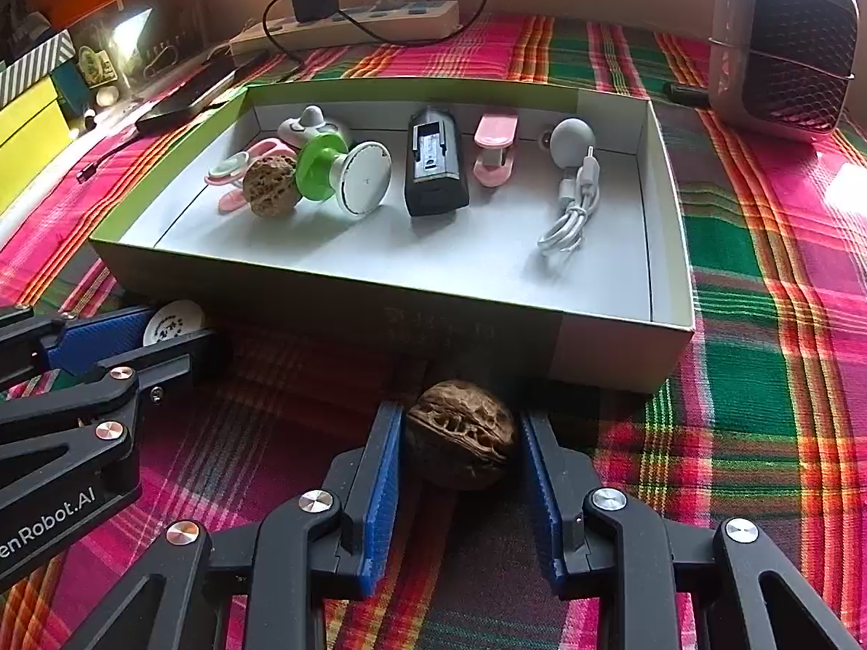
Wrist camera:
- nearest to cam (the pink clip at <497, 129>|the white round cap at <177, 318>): The white round cap.
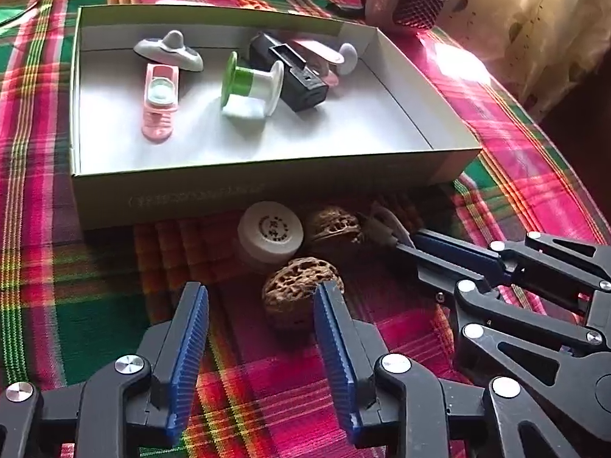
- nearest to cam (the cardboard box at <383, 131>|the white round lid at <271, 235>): The white round lid.
